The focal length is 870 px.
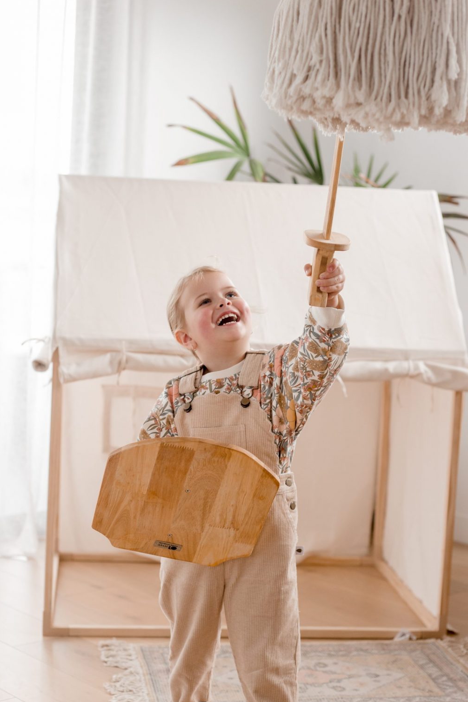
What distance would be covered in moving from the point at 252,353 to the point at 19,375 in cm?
172

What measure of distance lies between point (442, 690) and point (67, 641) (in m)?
0.96

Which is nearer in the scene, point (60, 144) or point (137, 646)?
point (137, 646)

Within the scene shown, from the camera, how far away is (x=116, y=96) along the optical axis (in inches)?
128

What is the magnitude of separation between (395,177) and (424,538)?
62.9 inches

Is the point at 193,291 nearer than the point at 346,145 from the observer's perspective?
Yes

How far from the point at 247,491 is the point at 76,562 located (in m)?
1.78

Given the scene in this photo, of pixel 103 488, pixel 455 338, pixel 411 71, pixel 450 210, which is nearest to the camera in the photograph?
pixel 411 71

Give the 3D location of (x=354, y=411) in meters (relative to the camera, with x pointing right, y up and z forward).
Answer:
(0.42, -0.21, 3.09)

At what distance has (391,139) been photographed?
1.14 metres

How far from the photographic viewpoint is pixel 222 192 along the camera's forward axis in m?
2.61

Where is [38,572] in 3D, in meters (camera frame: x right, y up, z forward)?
(-0.65, -0.74, 2.89)

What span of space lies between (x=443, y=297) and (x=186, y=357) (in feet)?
2.52

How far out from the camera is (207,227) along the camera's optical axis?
2.54m

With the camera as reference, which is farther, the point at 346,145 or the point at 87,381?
the point at 346,145

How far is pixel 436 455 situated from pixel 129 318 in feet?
3.28

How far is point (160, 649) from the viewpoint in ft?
7.46

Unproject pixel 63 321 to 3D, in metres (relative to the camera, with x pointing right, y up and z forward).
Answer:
(-0.44, 0.08, 2.26)

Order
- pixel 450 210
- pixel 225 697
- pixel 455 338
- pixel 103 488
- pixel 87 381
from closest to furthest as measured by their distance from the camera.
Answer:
pixel 103 488 → pixel 225 697 → pixel 455 338 → pixel 87 381 → pixel 450 210

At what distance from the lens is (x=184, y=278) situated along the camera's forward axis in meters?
1.67

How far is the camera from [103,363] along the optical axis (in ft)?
7.32

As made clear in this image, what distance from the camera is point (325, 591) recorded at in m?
2.82

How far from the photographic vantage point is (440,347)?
238cm
